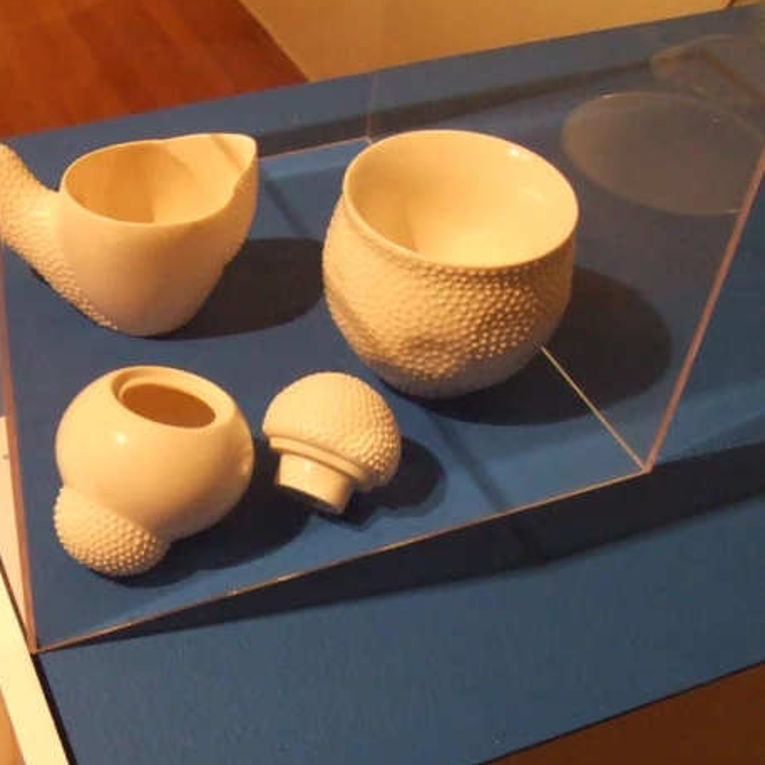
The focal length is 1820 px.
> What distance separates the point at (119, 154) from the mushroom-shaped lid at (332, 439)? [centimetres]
19.9 cm.
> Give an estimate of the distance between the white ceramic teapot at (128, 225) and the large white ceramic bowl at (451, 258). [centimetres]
17.2 cm.
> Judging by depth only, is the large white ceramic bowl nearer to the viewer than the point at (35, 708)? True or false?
False.
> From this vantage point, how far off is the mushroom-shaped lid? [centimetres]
80.1 cm.
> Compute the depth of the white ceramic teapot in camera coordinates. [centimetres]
83.6 cm.
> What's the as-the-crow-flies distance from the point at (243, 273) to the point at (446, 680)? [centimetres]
25.4 cm.
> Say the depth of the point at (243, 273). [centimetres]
94.6 cm.
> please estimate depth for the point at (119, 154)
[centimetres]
90.5 cm.
